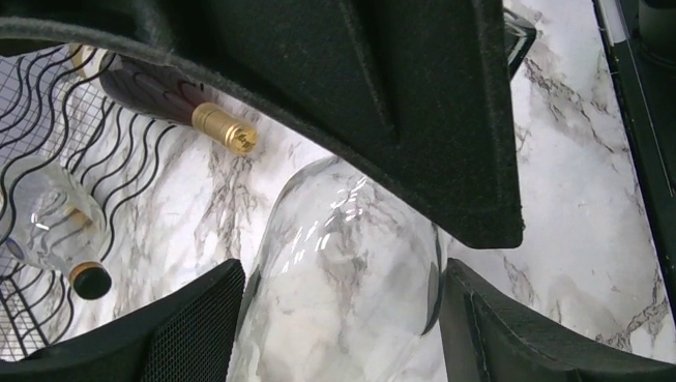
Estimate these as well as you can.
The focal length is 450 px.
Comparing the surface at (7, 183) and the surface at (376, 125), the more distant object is the surface at (7, 183).
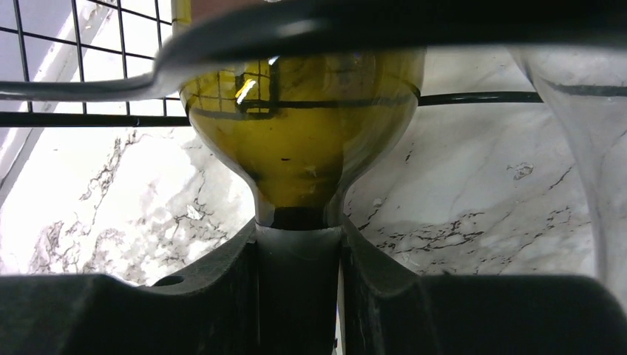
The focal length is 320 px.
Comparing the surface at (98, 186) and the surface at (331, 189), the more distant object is the surface at (98, 186).
